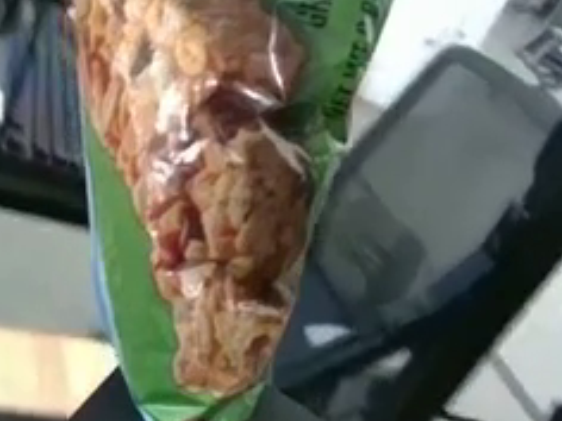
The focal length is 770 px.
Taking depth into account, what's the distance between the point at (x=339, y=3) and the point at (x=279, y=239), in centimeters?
about 2.6 cm
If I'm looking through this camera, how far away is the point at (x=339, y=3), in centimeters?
about 8.4 cm
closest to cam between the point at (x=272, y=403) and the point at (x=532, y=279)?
the point at (x=272, y=403)
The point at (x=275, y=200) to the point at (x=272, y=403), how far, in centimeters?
about 2.6 cm
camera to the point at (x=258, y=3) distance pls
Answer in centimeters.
about 8.1 cm
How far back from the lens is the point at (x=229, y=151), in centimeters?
about 7.7 cm
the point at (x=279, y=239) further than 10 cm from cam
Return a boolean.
false
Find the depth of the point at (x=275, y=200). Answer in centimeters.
about 7.7 cm
